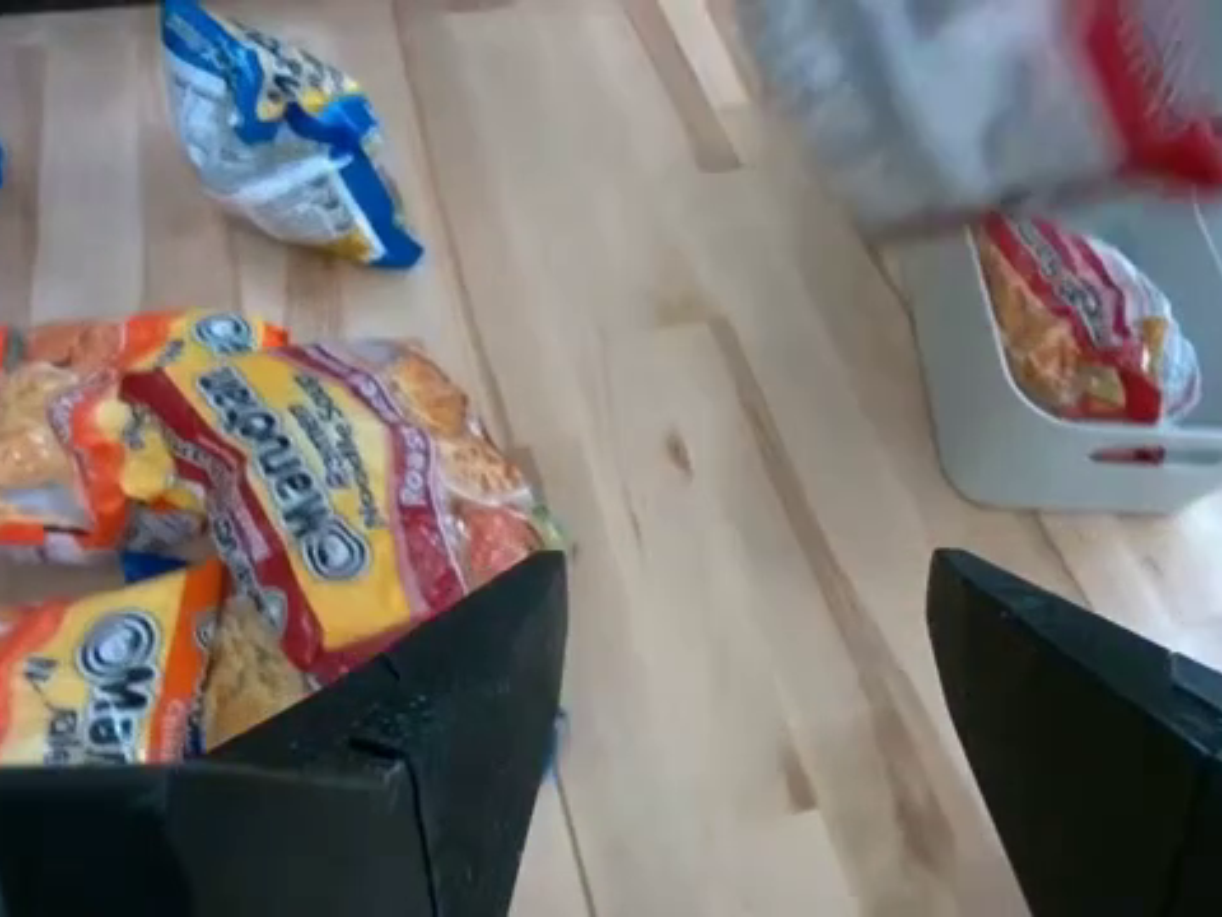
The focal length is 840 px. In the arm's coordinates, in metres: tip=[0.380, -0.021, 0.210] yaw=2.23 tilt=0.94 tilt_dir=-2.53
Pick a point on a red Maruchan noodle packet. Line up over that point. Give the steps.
Red Maruchan noodle packet: pixel (64, 495)
Going straight down, the gripper lands at: (684, 846)
Error right in the picture ≈ -0.216 m
Error up in the picture ≈ 0.100 m
Picture right, in the arm's axes = (cos(yaw), sin(yaw)) = (cos(2.23), sin(2.23)) = (-0.612, 0.790)
Picture up, in the arm's axes = (-sin(yaw), cos(yaw)) = (-0.790, -0.612)
Move = error right · picture right + error up · picture up = -0.216 · (-0.612, 0.790) + 0.100 · (-0.790, -0.612) = (0.053, -0.232) m
New position = tip + move = (0.380, -0.021) + (0.053, -0.232) = (0.433, -0.253) m
Distance to move = √(0.053² + (-0.232)²) = 0.238 m
Already lined up (within 0.02 m)? 0.238 ≥ 0.02, so no
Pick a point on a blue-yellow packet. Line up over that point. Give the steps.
Blue-yellow packet: pixel (273, 113)
Going straight down, the gripper lands at: (684, 846)
Error right in the picture ≈ -0.181 m
Error up in the picture ≈ 0.271 m
Picture right, in the arm's axes = (cos(yaw), sin(yaw)) = (cos(2.23), sin(2.23)) = (-0.612, 0.790)
Picture up, in the arm's axes = (-sin(yaw), cos(yaw)) = (-0.790, -0.612)
Move = error right · picture right + error up · picture up = -0.181 · (-0.612, 0.790) + 0.271 · (-0.790, -0.612) = (-0.103, -0.309) m
New position = tip + move = (0.380, -0.021) + (-0.103, -0.309) = (0.277, -0.330) m
Distance to move = √((-0.103)² + (-0.309)²) = 0.326 m
Already lined up (within 0.02 m)? 0.326 ≥ 0.02, so no
